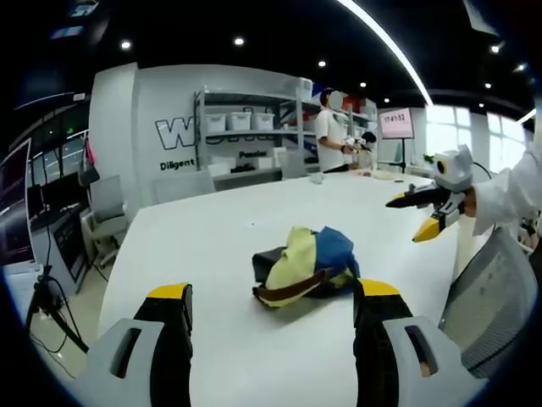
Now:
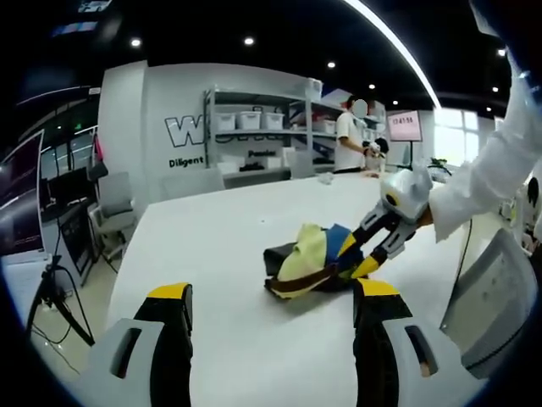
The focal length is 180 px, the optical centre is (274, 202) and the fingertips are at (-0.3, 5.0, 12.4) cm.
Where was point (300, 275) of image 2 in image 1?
[288, 282]
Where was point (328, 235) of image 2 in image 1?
[318, 239]
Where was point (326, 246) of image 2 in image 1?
[316, 250]
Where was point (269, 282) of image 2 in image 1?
[257, 290]
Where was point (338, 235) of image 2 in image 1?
[328, 238]
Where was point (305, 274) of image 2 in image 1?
[293, 281]
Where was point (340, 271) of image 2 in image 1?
[331, 277]
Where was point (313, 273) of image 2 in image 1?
[302, 280]
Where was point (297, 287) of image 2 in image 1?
[286, 296]
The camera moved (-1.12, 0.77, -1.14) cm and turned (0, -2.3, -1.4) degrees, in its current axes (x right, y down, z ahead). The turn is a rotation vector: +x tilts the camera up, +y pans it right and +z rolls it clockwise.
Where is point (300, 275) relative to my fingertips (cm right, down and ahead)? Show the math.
Same point in image 1: (288, 282)
Lens distortion: small
Without the rotation = (288, 282) rotated by (0, 2.3, 1.4) degrees = (293, 283)
Shift in y = 283 − 275 = 8 px, too small to triangulate
Estimated depth ≈ 26.5 cm
Right of the camera ≈ 4.0 cm
Down from the camera ≈ 11.4 cm
From the fingertips = (right, down, depth) − fingertips = (4.0, 11.4, 26.5) − (-0.3, 5.0, 12.4) = (4.3, 6.4, 14.1) cm
Between the fingers? no
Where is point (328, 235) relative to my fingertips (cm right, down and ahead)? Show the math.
Same point in image 1: (318, 239)
Lens distortion: small
Without the rotation = (318, 239) rotated by (0, 2.3, 1.4) degrees = (325, 241)
Shift in y = 241 − 235 = 6 px, too small to triangulate
Estimated depth ≈ 33.6 cm
Right of the camera ≈ 10.4 cm
Down from the camera ≈ 6.3 cm
From the fingertips = (right, down, depth) − fingertips = (10.4, 6.3, 33.6) − (-0.3, 5.0, 12.4) = (10.7, 1.3, 21.2) cm
Between the fingers? no
